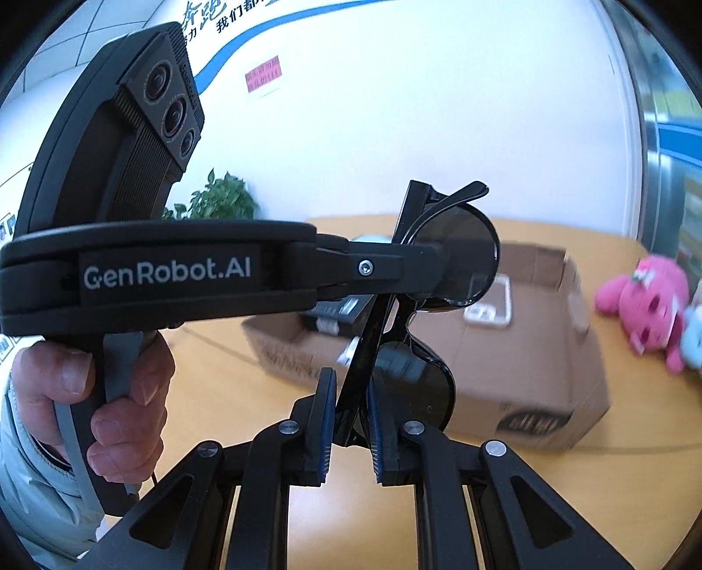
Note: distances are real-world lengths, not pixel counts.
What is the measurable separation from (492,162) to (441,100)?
0.856ft

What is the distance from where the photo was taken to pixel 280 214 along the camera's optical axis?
4.078 ft

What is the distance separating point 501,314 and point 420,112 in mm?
725

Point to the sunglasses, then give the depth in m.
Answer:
(417,377), 0.121 m

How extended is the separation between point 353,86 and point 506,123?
53.8 cm

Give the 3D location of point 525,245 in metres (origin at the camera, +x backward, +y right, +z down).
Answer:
(-0.405, 0.314, -0.106)

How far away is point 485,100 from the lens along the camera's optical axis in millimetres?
575

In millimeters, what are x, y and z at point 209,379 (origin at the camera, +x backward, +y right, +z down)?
(-396, -239, 127)

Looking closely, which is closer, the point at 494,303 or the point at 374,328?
the point at 374,328

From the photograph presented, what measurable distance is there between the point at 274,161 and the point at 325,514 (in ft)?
4.147

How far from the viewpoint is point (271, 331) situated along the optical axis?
39.6 cm

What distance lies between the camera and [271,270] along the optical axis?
2.52 inches

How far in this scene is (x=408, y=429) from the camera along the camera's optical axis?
77 mm

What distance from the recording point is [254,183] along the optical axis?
1.199m

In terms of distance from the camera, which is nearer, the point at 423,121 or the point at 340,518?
the point at 340,518

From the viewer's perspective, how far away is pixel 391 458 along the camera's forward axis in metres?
0.067

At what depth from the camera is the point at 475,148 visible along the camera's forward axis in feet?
2.266

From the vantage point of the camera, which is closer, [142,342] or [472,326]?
[142,342]

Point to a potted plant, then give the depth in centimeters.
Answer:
(219, 202), 112.4 centimeters
